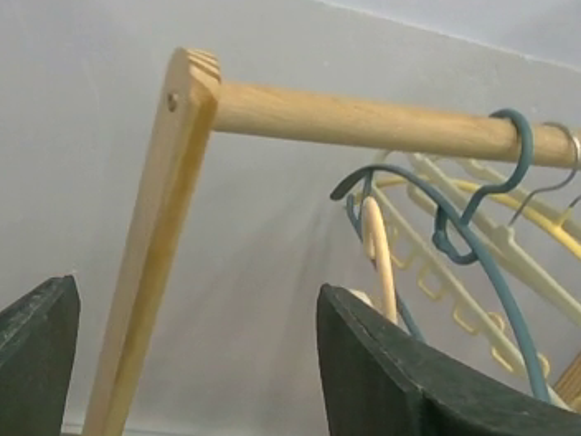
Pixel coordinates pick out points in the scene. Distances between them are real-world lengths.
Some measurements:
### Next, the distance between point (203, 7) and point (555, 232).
Approximately 35.6 centimeters.

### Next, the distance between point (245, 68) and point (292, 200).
Approximately 16.1 centimeters.

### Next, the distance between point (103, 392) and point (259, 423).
Approximately 47.7 centimeters.

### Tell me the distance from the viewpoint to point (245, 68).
Approximately 63.4 centimeters.

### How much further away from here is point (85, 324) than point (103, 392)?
Approximately 30.1 centimeters.

